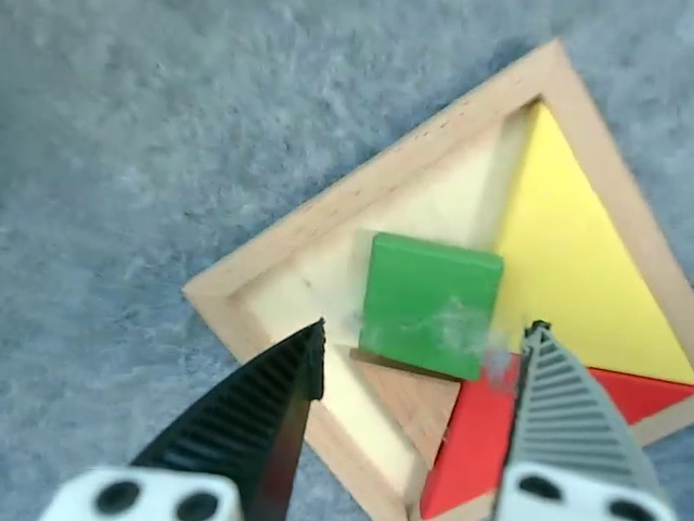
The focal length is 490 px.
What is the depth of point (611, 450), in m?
0.081
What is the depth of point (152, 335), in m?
0.159
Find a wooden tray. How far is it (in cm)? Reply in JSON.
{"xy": [299, 271], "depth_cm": 14.7}
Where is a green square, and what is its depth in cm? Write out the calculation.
Location: (429, 299)
Edges: (366, 294), (490, 318)
Size in pixels = √((490 − 366)² + (318 − 294)²) = 126 px
Actual size ≈ 3.4 cm
Distance from the camera = focal length × actual size ÷ size in pixels = 490 × 3.4 ÷ 126 = 13.2 cm
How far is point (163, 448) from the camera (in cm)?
8.4
